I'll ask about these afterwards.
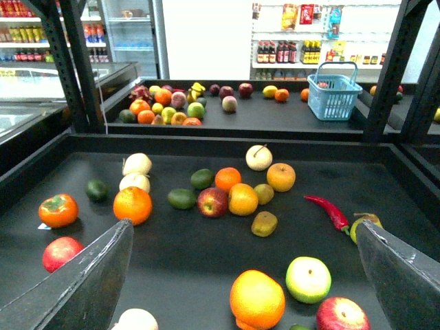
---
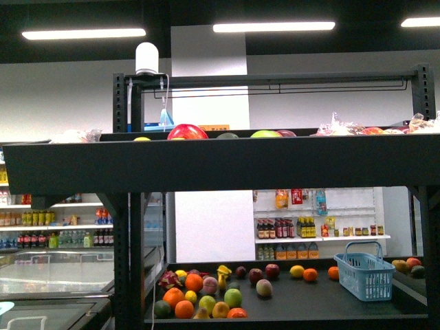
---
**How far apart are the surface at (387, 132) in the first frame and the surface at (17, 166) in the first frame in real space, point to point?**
Somewhere around 50.4 inches.

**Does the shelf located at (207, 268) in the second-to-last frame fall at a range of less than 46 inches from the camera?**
yes

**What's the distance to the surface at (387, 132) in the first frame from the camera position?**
The surface at (387, 132) in the first frame sits about 40.4 inches away.

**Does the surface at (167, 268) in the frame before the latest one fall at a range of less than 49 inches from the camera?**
yes

